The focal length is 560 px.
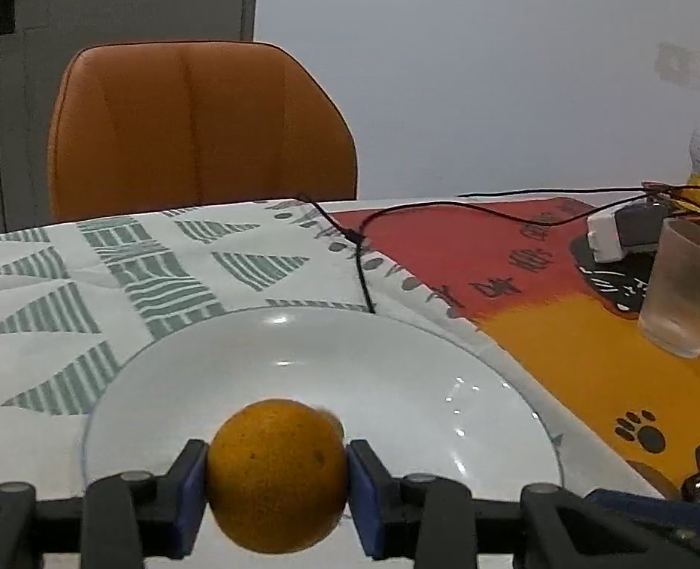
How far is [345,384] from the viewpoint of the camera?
295 mm

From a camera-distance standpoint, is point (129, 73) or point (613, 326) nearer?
point (613, 326)

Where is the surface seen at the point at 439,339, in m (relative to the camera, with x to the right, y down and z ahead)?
(0.049, 0.030, 0.303)

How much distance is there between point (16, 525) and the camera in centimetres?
7.3

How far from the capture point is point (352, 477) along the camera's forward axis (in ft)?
0.43

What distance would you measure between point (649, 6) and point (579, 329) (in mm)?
563

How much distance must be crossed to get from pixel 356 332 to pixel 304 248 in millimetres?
180

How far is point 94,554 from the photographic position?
66mm

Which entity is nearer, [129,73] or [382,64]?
[129,73]

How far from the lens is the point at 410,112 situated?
3.804ft

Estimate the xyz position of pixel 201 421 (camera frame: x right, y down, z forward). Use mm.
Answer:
(-71, 66, 255)

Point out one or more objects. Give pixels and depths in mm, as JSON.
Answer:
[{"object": "orange chair", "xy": [204, 128], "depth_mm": 776}]

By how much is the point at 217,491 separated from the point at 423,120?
3.597 ft

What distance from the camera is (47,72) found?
4.374 feet

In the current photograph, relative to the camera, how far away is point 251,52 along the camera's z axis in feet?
2.66

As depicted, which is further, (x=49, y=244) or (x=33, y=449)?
(x=49, y=244)

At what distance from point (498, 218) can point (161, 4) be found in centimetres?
130.3

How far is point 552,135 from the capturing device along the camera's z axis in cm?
87.8
